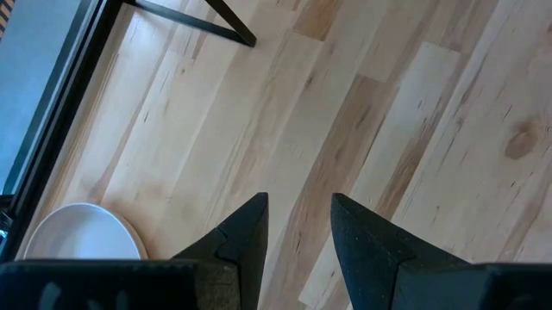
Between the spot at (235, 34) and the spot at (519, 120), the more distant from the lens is the spot at (235, 34).
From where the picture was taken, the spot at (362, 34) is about 0.281 meters away.
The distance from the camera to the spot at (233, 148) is 0.309 meters.
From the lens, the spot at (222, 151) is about 0.312 meters away.
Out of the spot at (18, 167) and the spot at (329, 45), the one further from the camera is the spot at (18, 167).
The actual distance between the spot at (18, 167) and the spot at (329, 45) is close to 0.443 meters.
